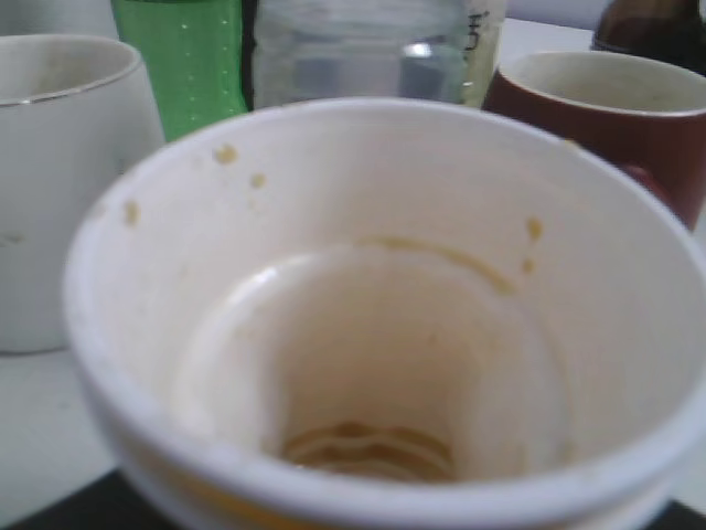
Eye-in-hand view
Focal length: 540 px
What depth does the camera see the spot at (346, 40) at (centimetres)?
12.8 centimeters
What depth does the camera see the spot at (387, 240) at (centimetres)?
10.9 centimeters
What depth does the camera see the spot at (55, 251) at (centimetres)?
17.3 centimeters
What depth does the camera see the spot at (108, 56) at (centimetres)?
19.9 centimeters
